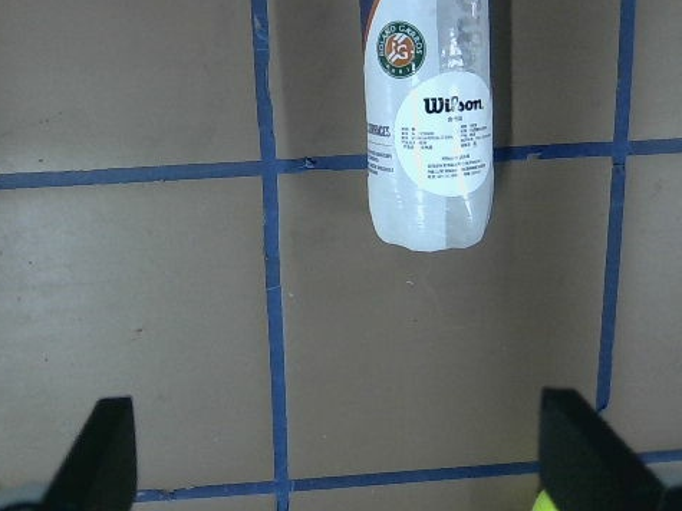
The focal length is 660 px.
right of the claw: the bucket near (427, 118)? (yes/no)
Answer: Yes
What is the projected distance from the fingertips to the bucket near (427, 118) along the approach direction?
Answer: ~0.211 meters
